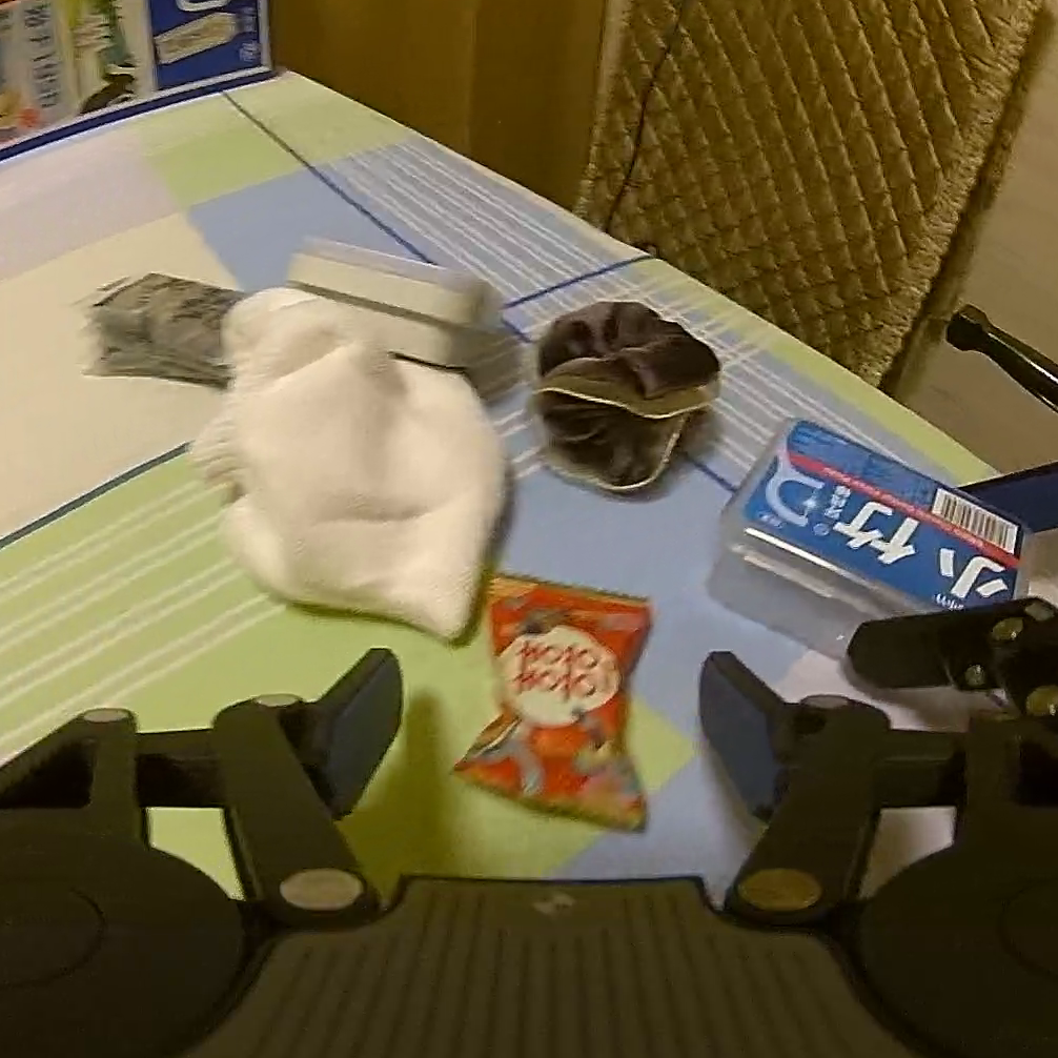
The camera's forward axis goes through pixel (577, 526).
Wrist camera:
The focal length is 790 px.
Query: so where's the small red snack packet relative to the camera? x, y, z please, in centimetres, axes x right, y down, z forward.
Result: (0.2, 4.0, 17.9)
